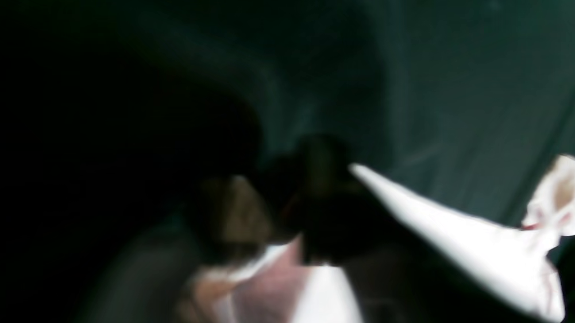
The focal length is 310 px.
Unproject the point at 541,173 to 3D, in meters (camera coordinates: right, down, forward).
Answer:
(0.269, 0.013, 0.344)

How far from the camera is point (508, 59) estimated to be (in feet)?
0.755

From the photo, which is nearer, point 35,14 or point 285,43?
point 35,14

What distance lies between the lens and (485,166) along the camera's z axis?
10.05 inches

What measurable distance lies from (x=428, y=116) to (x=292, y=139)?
10.6cm

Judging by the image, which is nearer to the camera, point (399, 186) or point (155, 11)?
point (155, 11)

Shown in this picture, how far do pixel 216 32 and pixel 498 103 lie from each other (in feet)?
0.740

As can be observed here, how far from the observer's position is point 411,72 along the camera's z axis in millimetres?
169

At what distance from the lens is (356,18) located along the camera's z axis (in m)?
0.135

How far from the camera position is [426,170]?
0.668 ft

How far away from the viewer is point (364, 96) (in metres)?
0.151

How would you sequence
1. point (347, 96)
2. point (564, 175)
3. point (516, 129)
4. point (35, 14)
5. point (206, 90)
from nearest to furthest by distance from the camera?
point (35, 14) < point (206, 90) < point (347, 96) < point (516, 129) < point (564, 175)

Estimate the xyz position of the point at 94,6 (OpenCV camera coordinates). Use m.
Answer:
(-0.051, -0.041, 0.080)

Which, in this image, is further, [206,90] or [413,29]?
[413,29]

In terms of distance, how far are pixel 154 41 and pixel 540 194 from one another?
17.02 inches

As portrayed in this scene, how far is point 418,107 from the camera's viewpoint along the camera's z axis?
0.180m

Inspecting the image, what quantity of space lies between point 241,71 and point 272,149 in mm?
30

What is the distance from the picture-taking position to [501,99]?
24.1cm

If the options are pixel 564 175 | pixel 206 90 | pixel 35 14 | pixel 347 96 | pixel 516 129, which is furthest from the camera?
pixel 564 175

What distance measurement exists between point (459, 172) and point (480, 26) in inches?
3.80

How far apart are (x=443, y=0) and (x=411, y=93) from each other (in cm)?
5.0

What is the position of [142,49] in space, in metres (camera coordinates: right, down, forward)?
(-0.042, -0.033, 0.089)

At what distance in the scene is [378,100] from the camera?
0.518ft
